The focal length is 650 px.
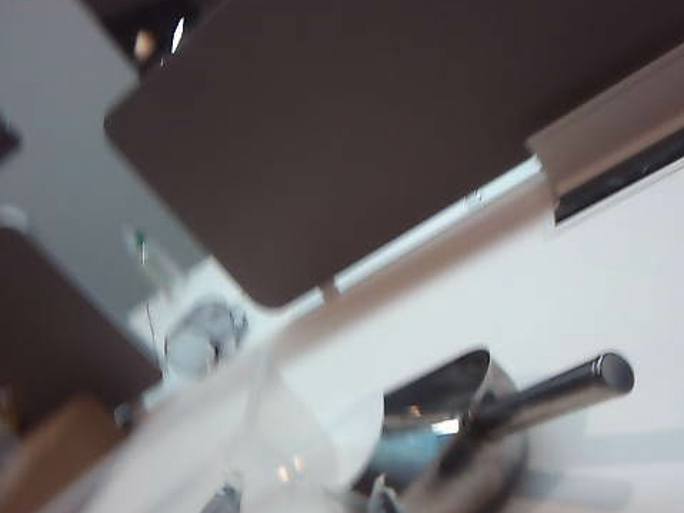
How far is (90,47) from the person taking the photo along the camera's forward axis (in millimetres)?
2298

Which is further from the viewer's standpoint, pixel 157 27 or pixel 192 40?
pixel 157 27

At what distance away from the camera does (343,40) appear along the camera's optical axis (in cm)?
64.7

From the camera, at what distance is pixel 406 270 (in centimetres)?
72.8

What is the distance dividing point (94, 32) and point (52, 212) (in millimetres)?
662

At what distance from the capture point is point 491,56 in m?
0.619

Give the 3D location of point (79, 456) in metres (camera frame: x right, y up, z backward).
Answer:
(-0.329, -0.251, -0.832)

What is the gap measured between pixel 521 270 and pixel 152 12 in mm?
2320

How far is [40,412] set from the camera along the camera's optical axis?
110.7 centimetres

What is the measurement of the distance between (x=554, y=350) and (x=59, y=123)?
2.296m

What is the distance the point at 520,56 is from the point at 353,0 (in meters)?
0.168

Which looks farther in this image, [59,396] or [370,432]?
[59,396]

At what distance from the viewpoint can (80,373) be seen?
40.59 inches

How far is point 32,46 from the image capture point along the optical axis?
2.295 m

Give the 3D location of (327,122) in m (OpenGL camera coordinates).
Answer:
(-0.015, 0.145, -0.701)

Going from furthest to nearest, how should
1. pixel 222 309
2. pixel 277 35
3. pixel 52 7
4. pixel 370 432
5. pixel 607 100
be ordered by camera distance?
pixel 52 7 > pixel 222 309 > pixel 277 35 > pixel 607 100 > pixel 370 432

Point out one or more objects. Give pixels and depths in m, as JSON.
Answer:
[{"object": "blurred scoop", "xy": [470, 459], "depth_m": 0.345}]

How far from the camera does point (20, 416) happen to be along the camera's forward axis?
1.115 metres
